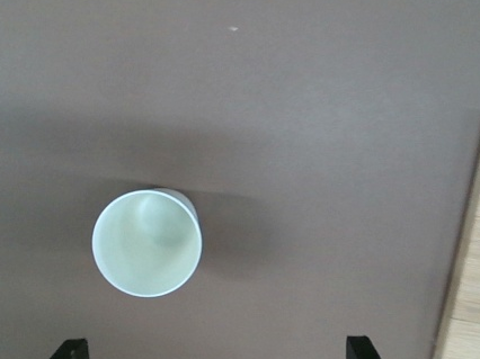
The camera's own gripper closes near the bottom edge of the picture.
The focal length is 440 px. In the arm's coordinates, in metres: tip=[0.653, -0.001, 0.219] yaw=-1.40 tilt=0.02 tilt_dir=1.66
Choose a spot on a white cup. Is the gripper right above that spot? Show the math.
White cup: at (147, 233)
Going straight down, the gripper lands at: (235, 224)
Gap right in the picture ~ -0.078 m
Gap up in the picture ~ -0.008 m
Picture right, in the arm's axes = (cos(yaw), sin(yaw)) = (cos(-1.40), sin(-1.40)) = (0.170, -0.985)
Picture up, in the arm's axes = (-sin(yaw), cos(yaw)) = (0.985, 0.170)
Move = gap right * picture right + gap up * picture up = -0.078 * (0.170, -0.985) + (-0.008) * (0.985, 0.170) = (-0.021, 0.075) m
Goal = tip + move = (0.653, -0.001) + (-0.021, 0.075) = (0.632, 0.074) m
Distance to move = sqrt((-0.021)**2 + 0.075**2) = 0.078 m
Lined up (within 0.02 m)? 0.078 >= 0.02, so no
